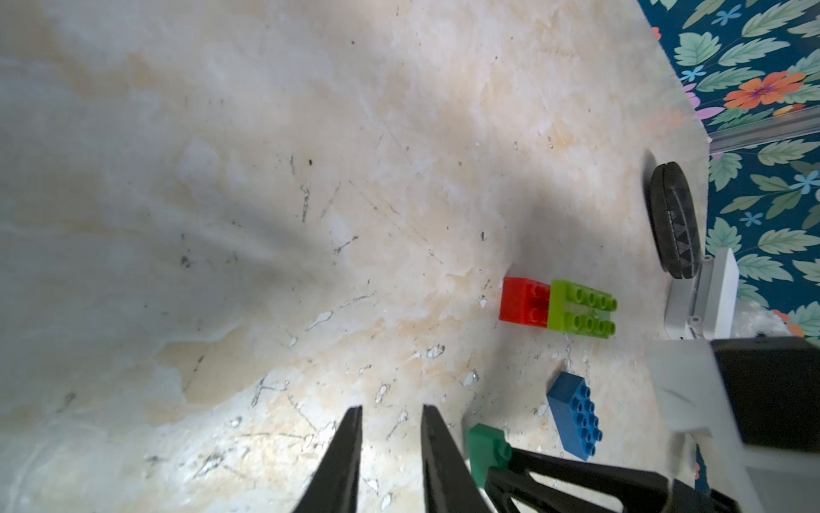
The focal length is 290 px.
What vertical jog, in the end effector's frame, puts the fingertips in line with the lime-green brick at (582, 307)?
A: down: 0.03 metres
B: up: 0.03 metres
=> A
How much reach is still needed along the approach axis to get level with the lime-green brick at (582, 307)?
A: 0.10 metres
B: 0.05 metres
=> A
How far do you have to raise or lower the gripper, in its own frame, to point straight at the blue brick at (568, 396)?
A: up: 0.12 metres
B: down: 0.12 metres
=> B
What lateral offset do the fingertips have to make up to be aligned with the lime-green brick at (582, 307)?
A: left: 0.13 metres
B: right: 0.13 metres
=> B
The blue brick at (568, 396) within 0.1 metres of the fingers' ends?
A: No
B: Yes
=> A
